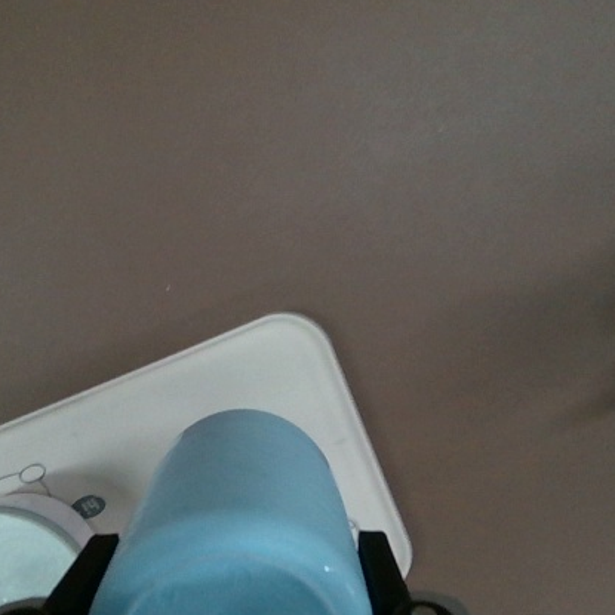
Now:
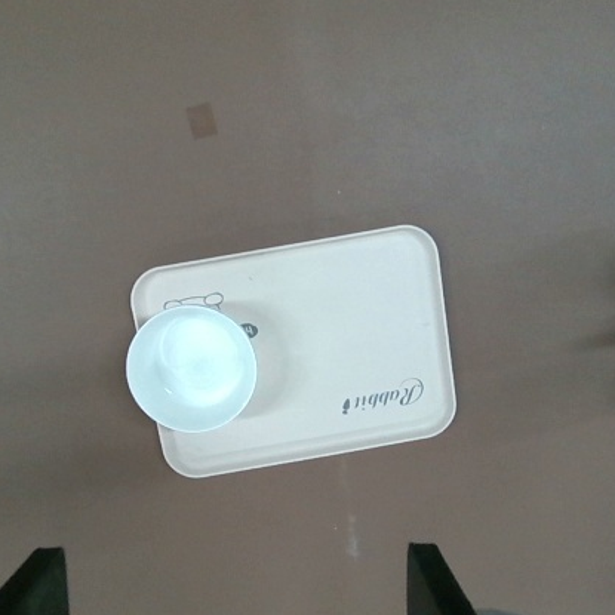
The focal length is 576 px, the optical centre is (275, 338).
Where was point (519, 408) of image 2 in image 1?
[503, 525]
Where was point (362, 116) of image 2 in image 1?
[174, 174]
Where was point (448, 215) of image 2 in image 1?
[333, 284]
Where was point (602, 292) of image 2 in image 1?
[584, 340]
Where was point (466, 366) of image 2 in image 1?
[412, 486]
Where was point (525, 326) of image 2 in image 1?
[484, 412]
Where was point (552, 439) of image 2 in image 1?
[561, 557]
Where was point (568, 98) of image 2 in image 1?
[466, 79]
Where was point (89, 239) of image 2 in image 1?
out of view
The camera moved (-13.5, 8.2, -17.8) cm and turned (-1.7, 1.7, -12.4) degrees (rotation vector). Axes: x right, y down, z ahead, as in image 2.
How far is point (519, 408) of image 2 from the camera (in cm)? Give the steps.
Same point in image 1: (503, 525)
Lens distortion: small
Corrected for the turn = (503, 525) rotated by (1.7, -1.7, 12.4) degrees = (439, 546)
Shift in y = 546 − 408 = 138 px
Pixels from centre = 546 − 338 = 208 px
Depth = (focal length × move down − pixels from centre × move ahead) ÷ shift = (576 × 8.2 − 208 × (-17.8)) ÷ 138 = (4723.2 − (-3702.4)) ÷ 138 = 8425.6 ÷ 138 = 61.1 cm
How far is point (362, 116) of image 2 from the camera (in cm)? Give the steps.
Same point in image 1: (174, 174)
Lens distortion: small
Corrected for the turn = (174, 174) rotated by (1.7, -1.7, 12.4) degrees = (195, 135)
Shift in x = 195 − 362 = -167 px
Pixels from centre = 195 − 275 = -80 px
Depth = (focal length × move right − pixels from centre × move ahead) ÷ shift = (576 × (-13.5) − (-80) × (-17.8)) ÷ (-167) = (-7776 − 1424) ÷ (-167) = -9200 ÷ (-167) = 55.1 cm
